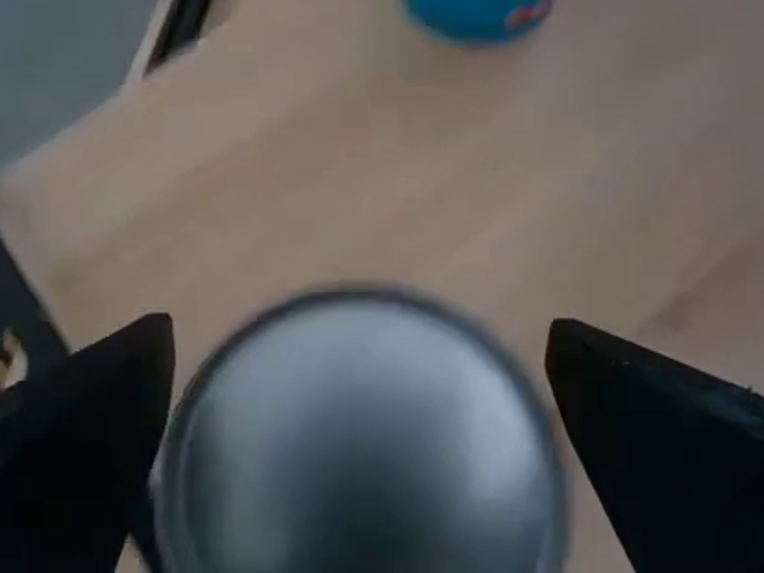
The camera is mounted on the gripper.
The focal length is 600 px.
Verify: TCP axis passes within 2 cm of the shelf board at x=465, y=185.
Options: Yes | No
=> No
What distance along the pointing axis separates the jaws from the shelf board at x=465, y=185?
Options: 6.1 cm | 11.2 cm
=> 11.2 cm
